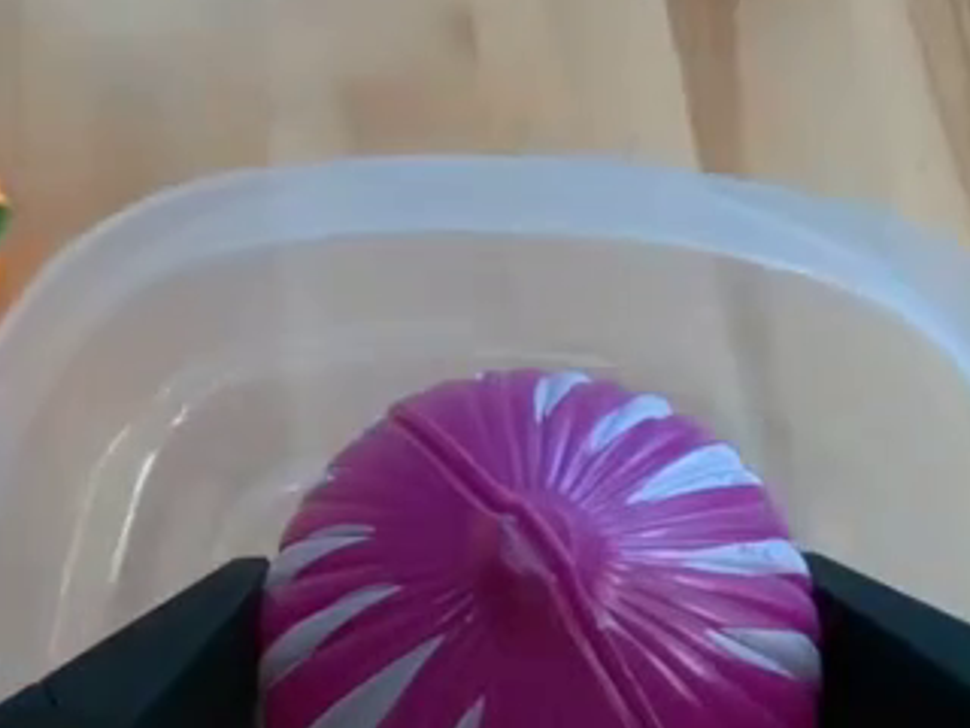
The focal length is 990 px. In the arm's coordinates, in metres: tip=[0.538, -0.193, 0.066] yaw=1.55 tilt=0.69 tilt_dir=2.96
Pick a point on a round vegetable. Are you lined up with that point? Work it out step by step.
Round vegetable: at (538, 653)
Spot straight below the gripper: (544, 604)
Error right in the image ≈ -0.007 m
Error up in the image ≈ -0.008 m
Image right, in the arm's axes = (cos(yaw), sin(yaw)) = (cos(1.55), sin(1.55)) = (0.021, 1.000)
Image up, in the arm's axes = (-sin(yaw), cos(yaw)) = (-1.000, 0.021)
Move = error right × image right + error up × image up = -0.007 × (0.021, 1.000) + (-0.008) × (-1.000, 0.021) = (0.008, -0.007) m
New position = tip + move = (0.538, -0.193) + (0.008, -0.007) = (0.546, -0.200) m
Length of the move = √(0.008² + (-0.007)²) = 0.011 m
Lined up (within 0.02 m)? 0.011 < 0.02, so yes
